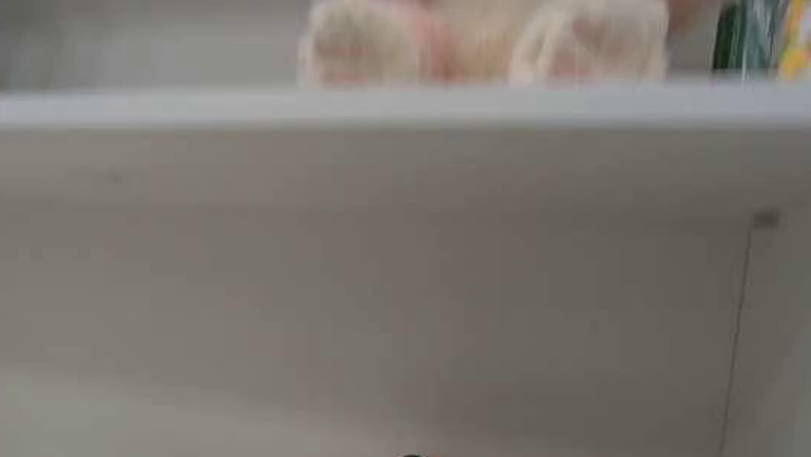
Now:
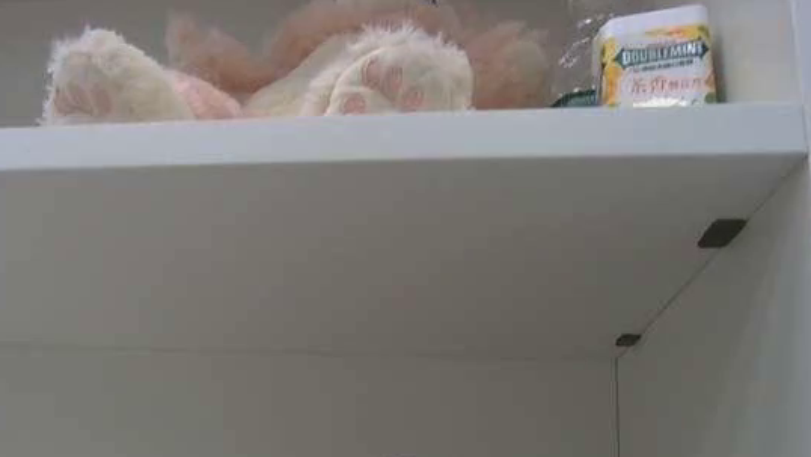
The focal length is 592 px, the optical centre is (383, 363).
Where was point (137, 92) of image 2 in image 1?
[384, 46]
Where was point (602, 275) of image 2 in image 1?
[753, 183]
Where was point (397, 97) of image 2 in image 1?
[602, 48]
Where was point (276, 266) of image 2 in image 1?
[475, 171]
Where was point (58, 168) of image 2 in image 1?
[340, 122]
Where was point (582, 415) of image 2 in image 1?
[710, 279]
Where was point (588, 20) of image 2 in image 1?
out of view
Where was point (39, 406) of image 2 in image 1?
[247, 261]
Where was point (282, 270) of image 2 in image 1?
[479, 174]
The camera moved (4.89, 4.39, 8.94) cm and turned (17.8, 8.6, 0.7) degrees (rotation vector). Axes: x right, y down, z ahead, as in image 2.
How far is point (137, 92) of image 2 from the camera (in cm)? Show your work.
In image 1: (384, 46)
Lens distortion: small
With the camera's turn undone = (384, 46) rotated by (-17.8, -8.6, -0.7) degrees = (296, 253)
Disparity in y = 253 - 92 = 161 px
Pixels from centre = 253 - 363 = -110 px
Depth = (focal length * move down - pixels from centre * move ahead) / disparity = (592 * 4.39 - (-110) * 8.94) / 161 = (2598.88 - (-983.4)) / 161 = 3582.28 / 161 = 22.3 cm
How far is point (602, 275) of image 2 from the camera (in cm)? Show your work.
In image 1: (753, 183)
Lens distortion: small
With the camera's turn undone = (753, 183) rotated by (-17.8, -8.6, -0.7) degrees = (626, 375)
Disparity in y = 375 - 275 = 100 px
Pixels from centre = 375 - 363 = 12 px
Depth = (focal length * move down - pixels from centre * move ahead) / disparity = (592 * 4.39 - 12 * 8.94) / 100 = (2598.88 - 107.28) / 100 = 2491.6 / 100 = 24.9 cm
